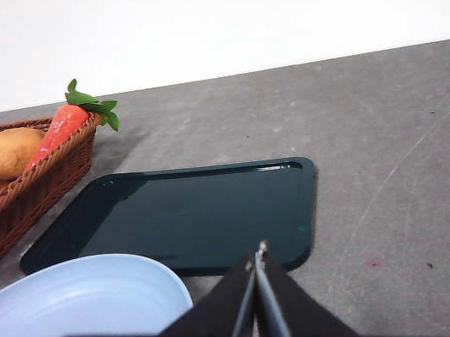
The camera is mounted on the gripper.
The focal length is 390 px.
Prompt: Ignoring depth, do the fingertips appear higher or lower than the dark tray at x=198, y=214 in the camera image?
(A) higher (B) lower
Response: (B) lower

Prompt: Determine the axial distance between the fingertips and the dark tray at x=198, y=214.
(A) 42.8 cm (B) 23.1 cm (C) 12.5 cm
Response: (B) 23.1 cm

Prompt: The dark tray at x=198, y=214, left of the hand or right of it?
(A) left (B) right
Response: (A) left

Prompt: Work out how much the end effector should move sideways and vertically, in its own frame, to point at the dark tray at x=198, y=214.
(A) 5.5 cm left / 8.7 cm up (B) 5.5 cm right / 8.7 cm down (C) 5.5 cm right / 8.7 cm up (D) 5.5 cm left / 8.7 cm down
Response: (D) 5.5 cm left / 8.7 cm down

